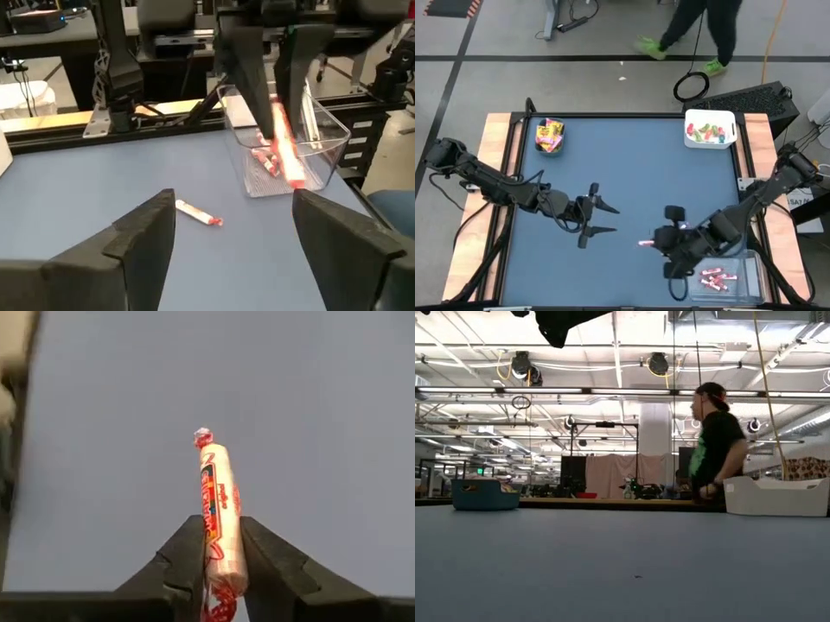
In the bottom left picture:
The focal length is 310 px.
Operator: Does the spot at <369, 571> appear closer to the camera than the pink-white candy stick @ <218, 492> in this picture? True or false?
Robot: false
Operator: Does the spot at <17, 395> appear closer to the camera than the spot at <212, 593> in this picture? True or false?
Robot: false
Operator: Does the spot at <330, 404> appear closer to the camera than the spot at <17, 476> in this picture? True or false?
Robot: false
Operator: Distance of the spot at <212, 593> relative to the spot at <330, 404>?
Robot: about 323 millimeters
Operator: Find the real distance, not the image one, between the spot at <17, 395> and the pink-white candy stick @ <218, 492>.
Robot: about 332 millimeters
Operator: I'd like the distance from the camera to the spot at <73, 585>.
Robot: about 269 millimeters
Operator: What's the camera depth reading for the spot at <174, 513>?
Robot: about 300 millimeters
